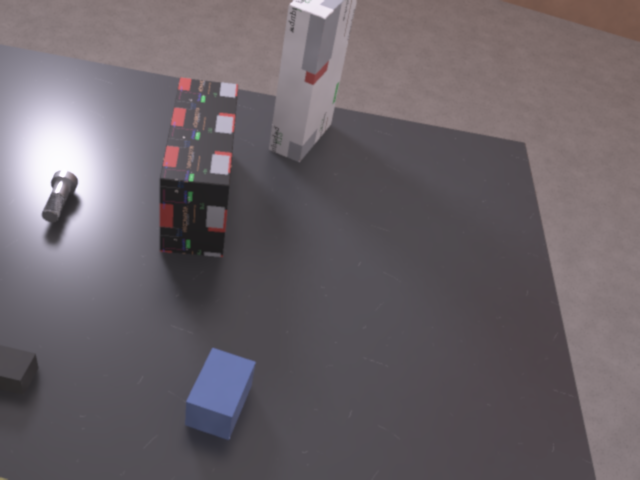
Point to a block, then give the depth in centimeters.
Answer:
[219,393], 52.7 centimeters

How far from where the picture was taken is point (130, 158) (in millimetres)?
750

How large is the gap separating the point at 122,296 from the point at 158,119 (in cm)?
26.6

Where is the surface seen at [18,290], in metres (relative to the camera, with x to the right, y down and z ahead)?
(-0.261, 0.044, 0.605)

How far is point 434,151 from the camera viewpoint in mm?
849

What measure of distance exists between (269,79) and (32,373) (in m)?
2.006

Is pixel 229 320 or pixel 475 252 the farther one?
pixel 475 252

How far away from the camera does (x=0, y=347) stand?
541 millimetres

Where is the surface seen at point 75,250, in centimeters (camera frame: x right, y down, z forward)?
(-22.7, 1.0, 64.8)

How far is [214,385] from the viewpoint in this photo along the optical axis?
0.531 m

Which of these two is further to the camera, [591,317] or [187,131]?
[591,317]

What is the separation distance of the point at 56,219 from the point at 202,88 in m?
0.191

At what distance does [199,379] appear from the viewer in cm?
53.3

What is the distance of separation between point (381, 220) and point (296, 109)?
15.0 centimetres

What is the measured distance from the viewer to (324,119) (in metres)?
0.816

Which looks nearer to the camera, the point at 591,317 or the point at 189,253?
the point at 189,253

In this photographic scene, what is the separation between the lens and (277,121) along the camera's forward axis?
0.768 metres

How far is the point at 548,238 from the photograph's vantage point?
2077 mm

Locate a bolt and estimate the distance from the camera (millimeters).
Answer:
(59, 194), 669 millimeters
